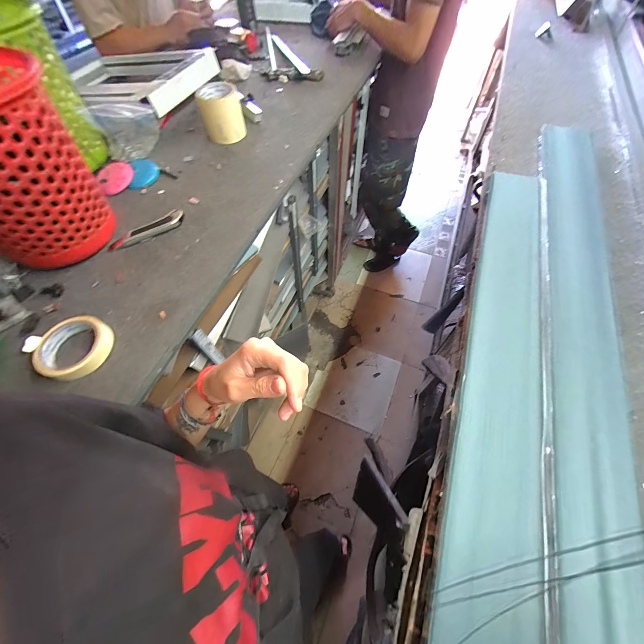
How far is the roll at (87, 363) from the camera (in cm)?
42.7
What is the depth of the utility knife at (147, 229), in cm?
55.2
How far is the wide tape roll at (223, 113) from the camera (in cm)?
69.6
